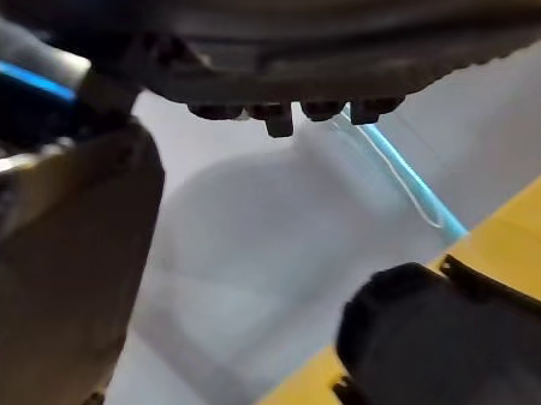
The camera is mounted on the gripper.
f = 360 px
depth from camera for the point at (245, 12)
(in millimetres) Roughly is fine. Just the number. 46
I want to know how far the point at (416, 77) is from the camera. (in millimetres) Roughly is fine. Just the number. 65
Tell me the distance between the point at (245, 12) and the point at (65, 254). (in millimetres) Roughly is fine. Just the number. 43
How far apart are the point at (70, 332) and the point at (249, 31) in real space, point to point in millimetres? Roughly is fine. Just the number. 57
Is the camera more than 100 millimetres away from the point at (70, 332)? No
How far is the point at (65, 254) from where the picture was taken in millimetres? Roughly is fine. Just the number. 54
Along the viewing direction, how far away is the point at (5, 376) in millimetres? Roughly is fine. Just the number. 50
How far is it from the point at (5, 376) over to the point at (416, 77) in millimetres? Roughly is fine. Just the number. 80
